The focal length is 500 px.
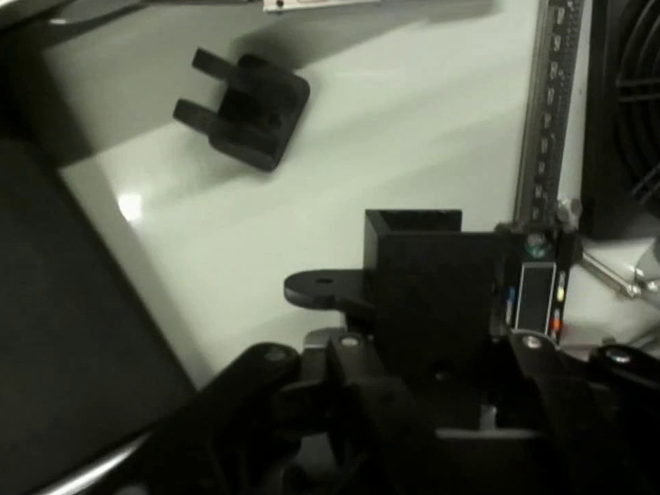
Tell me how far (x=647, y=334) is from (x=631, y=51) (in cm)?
13.5

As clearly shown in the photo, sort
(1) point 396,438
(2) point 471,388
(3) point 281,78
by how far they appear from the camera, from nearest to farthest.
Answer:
(1) point 396,438, (2) point 471,388, (3) point 281,78

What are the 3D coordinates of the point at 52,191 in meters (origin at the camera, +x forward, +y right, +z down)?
(0.201, -0.112, -0.023)

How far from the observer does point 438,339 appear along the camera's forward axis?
140mm

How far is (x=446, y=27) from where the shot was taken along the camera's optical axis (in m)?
0.20

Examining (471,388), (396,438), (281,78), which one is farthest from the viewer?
(281,78)

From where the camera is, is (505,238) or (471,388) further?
(505,238)

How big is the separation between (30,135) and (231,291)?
105 millimetres

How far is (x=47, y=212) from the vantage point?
19.7 cm

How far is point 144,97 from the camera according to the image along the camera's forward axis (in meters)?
0.20

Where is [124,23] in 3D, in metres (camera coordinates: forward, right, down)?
(0.195, -0.080, -0.087)

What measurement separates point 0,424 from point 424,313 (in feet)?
0.64

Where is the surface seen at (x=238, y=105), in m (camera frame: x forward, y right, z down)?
(0.196, -0.036, -0.055)

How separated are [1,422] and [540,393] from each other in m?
0.22

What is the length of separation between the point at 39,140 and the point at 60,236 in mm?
42

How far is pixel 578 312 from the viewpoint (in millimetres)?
243

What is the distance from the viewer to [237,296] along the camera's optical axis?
234mm

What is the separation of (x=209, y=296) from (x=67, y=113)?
9.8cm

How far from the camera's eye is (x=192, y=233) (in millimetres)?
224

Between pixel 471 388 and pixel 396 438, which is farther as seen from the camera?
pixel 471 388

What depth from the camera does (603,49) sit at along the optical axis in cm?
19.7

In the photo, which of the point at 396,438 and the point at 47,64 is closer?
the point at 396,438

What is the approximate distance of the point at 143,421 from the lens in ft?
0.73
